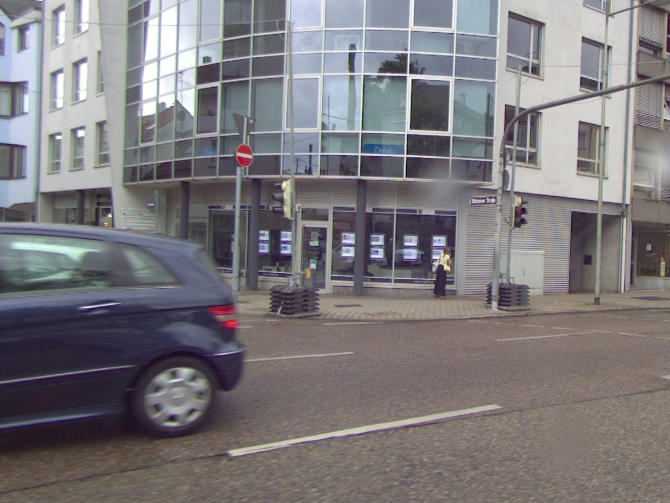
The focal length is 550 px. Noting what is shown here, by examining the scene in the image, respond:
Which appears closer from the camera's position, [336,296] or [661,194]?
[336,296]

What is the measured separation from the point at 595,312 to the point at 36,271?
1280cm

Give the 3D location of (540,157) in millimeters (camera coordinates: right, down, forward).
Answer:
(7242, -3186, 18699)

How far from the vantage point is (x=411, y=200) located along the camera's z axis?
57.8ft

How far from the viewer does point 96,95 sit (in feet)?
83.5

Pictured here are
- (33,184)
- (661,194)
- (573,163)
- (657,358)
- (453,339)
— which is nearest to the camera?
(657,358)

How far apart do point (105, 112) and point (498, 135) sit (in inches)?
607

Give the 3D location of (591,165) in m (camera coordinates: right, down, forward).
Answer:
(9.84, -3.17, 20.09)

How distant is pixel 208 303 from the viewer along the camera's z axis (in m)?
4.60

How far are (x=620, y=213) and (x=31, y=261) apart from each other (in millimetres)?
21258

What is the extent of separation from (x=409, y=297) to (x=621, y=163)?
36.8ft

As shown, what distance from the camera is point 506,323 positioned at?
11.1m

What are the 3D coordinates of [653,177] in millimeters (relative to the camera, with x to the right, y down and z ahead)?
(13438, -3014, 21785)

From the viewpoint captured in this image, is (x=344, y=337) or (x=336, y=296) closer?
(x=344, y=337)

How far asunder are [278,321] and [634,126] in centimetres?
2100

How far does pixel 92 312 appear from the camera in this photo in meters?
4.26

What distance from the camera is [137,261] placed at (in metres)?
5.11

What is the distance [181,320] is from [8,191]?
111ft

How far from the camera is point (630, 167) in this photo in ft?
68.7

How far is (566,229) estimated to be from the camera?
19620 mm

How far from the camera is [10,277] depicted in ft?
16.1

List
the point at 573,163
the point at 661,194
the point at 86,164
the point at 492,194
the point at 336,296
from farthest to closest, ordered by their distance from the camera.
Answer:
1. the point at 86,164
2. the point at 661,194
3. the point at 573,163
4. the point at 336,296
5. the point at 492,194
